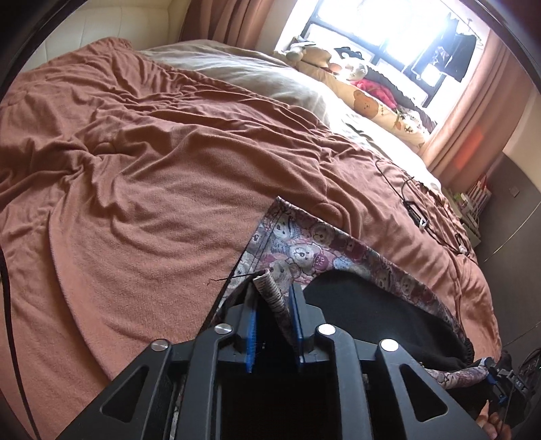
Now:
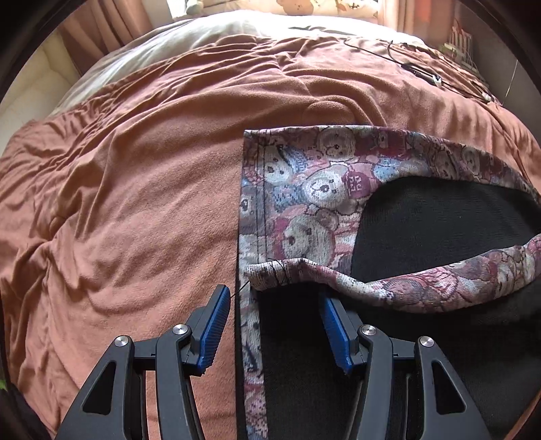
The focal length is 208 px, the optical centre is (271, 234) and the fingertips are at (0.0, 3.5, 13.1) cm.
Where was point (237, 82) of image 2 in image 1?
[288, 156]
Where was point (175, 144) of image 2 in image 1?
[231, 172]
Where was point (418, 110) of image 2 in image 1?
[388, 239]
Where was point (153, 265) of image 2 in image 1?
[180, 234]
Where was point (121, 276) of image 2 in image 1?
[151, 226]
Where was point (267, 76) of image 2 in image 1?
[308, 164]
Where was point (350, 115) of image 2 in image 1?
[340, 221]
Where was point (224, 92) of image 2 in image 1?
[278, 160]
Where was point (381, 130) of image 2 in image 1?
[353, 240]
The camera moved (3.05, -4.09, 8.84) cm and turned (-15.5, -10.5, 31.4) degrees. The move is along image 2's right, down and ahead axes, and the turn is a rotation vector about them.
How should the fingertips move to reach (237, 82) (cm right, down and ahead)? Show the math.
Same point in image 1: (288, 156)
Lens distortion: too large to triangulate
Depth: about 21.7 cm
Right of the camera: about -4.5 cm
Down from the camera: about -19.8 cm
Offset = (right, down, depth) - fingertips = (-4.5, -19.8, 21.7) - (0.0, 3.5, 13.1) = (-4.5, -23.3, 8.6) cm
Would closing now pinch that exact spot? no
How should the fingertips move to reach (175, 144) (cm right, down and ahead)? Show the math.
Same point in image 1: (231, 172)
Lens distortion: too large to triangulate
Depth: about 18.6 cm
Right of the camera: about -10.0 cm
Down from the camera: about -9.3 cm
Offset = (right, down, depth) - fingertips = (-10.0, -9.3, 18.6) - (0.0, 3.5, 13.1) = (-10.0, -12.8, 5.5) cm
Would closing now pinch that exact spot? no
